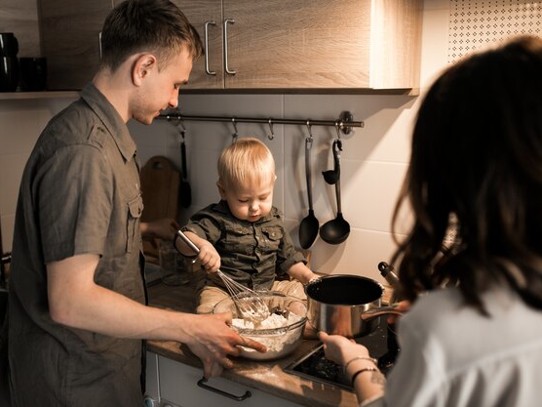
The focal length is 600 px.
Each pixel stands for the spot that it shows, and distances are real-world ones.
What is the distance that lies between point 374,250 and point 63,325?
959 mm

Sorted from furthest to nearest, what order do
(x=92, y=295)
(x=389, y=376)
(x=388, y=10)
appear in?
(x=388, y=10), (x=92, y=295), (x=389, y=376)

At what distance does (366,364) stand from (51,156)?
0.70 metres

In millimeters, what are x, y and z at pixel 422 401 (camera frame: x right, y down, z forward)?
(177, 231, 703)

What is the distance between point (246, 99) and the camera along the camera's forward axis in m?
1.99

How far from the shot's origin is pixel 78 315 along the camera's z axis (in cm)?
113

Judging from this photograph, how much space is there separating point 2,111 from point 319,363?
148cm

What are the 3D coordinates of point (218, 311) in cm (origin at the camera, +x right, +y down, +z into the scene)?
(-13, 27, 151)

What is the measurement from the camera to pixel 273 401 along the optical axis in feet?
4.44

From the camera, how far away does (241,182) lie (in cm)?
163

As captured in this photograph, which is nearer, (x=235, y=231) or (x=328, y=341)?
(x=328, y=341)

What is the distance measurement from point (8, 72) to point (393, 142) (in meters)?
1.23

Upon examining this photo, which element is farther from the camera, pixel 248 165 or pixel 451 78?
pixel 248 165

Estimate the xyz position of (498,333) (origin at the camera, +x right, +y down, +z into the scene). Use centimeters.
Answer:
(25, 14, 66)

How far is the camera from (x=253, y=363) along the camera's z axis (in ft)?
4.55

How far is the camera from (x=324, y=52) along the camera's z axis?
145 cm

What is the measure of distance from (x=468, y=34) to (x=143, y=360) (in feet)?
3.85

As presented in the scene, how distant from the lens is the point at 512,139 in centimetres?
63

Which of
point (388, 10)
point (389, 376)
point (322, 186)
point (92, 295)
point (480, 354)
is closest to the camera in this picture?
point (480, 354)

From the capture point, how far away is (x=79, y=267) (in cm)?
111

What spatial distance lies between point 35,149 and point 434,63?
1.05 meters

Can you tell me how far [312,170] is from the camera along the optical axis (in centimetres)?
190
